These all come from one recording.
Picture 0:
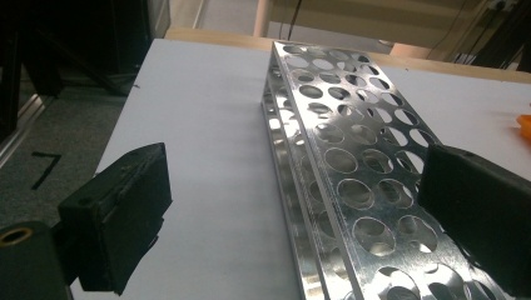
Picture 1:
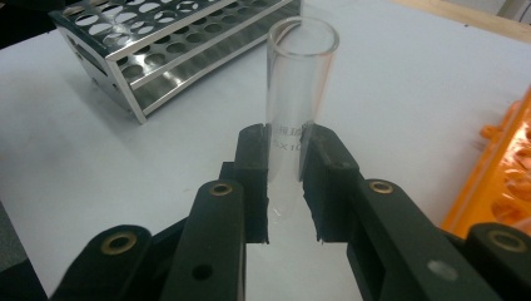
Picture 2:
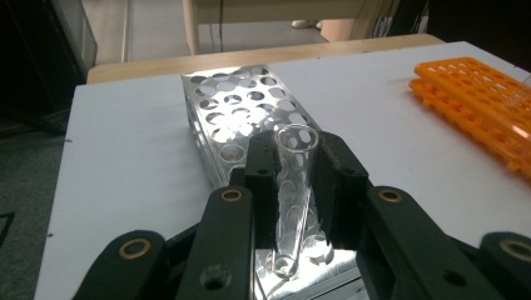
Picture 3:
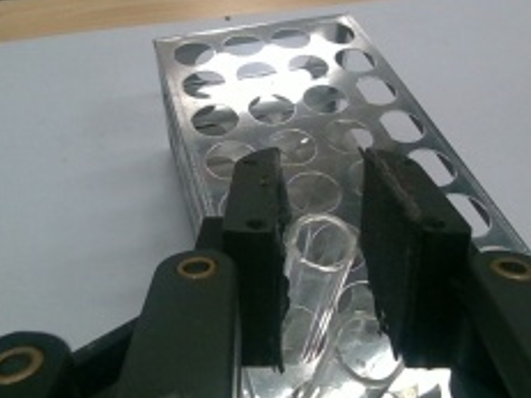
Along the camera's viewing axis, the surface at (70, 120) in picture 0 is 113.7 cm out.
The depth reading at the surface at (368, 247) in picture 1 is 7.0 cm.
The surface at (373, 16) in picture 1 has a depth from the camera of 36.5 cm.
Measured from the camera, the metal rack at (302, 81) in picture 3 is 21.5 cm away.
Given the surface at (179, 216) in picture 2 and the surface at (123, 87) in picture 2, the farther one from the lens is the surface at (123, 87) in picture 2.
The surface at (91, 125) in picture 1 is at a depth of 25.5 cm.
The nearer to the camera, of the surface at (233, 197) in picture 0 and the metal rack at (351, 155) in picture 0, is the metal rack at (351, 155) in picture 0.
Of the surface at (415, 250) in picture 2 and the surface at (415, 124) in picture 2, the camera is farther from the surface at (415, 124) in picture 2.
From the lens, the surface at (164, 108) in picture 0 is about 27.6 cm away.
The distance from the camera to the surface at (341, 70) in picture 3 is 22.2 cm.
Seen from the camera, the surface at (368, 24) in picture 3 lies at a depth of 38.4 cm.
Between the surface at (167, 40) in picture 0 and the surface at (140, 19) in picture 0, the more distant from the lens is the surface at (140, 19) in picture 0.
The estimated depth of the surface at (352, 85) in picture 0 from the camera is 22.3 cm.
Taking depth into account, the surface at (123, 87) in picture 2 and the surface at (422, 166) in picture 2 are 41.9 cm apart.
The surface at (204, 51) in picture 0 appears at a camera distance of 37.6 cm.
